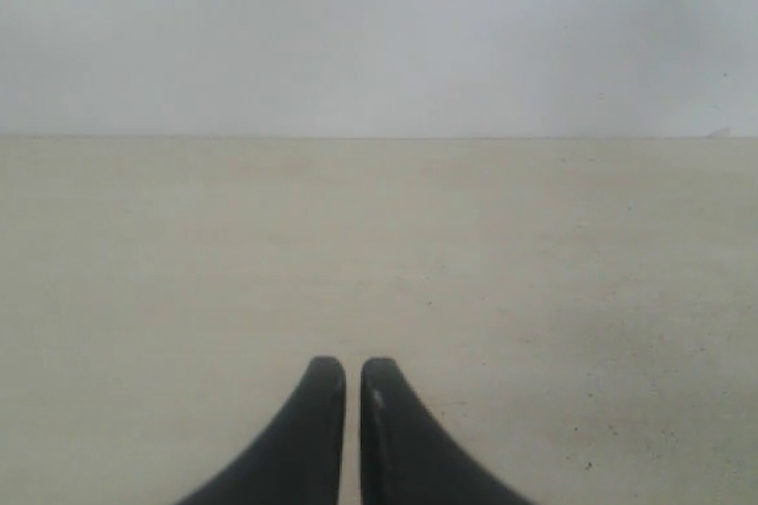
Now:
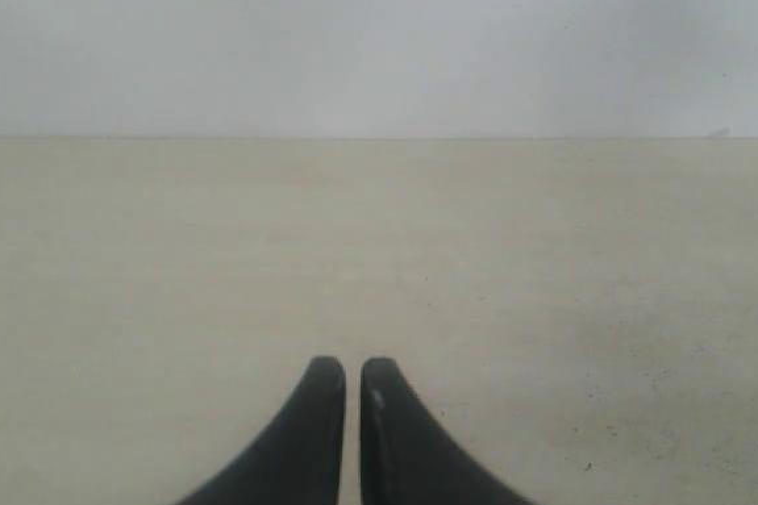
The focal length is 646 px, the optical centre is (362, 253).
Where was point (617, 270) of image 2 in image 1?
[618, 269]
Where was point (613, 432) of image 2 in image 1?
[614, 431]
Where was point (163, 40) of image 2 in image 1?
[164, 41]
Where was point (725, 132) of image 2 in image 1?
[726, 131]
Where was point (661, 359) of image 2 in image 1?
[661, 359]
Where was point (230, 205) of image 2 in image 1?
[231, 206]
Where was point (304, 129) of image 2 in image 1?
[305, 130]
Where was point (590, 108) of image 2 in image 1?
[590, 108]
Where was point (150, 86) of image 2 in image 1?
[151, 87]
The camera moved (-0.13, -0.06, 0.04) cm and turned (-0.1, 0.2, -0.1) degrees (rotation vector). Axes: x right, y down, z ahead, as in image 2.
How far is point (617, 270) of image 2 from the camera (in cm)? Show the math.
Same point in image 1: (618, 269)
Lens distortion: small
With the camera's turn undone = (618, 269) rotated by (0.1, -0.2, 0.1) degrees = (615, 268)
Parallax in x = 615 - 617 = -2 px, too small to triangulate
Estimated depth ~ 47.8 cm
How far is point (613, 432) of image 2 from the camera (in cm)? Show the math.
Same point in image 1: (614, 431)
Lens distortion: small
With the camera's turn undone = (614, 431) rotated by (0.1, -0.2, 0.1) degrees = (611, 430)
Parallax in x = 611 - 613 = -2 px, too small to triangulate
Estimated depth ~ 35.2 cm
